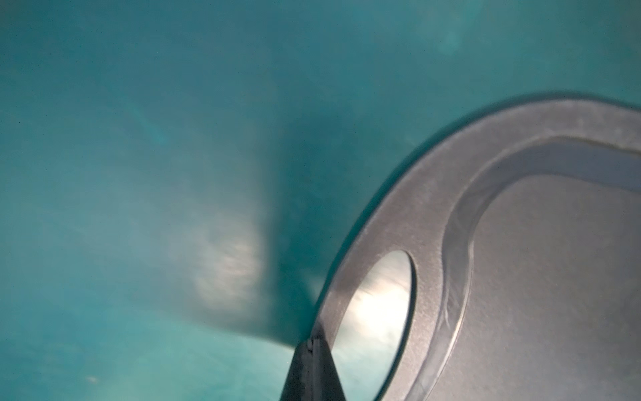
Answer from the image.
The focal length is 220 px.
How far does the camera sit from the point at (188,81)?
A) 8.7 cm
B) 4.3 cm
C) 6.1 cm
C)
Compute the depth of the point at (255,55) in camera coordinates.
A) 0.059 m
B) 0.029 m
A)
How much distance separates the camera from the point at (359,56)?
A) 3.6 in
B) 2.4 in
B)
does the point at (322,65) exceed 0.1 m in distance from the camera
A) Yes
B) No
B)
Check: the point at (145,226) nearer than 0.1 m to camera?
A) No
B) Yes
B)
